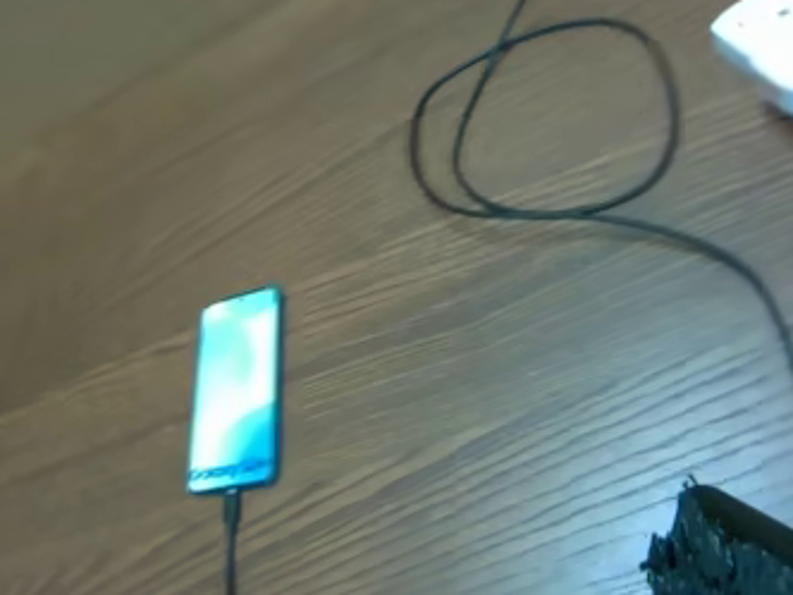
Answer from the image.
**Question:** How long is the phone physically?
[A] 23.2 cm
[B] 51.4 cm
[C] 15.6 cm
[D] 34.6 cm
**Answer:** C

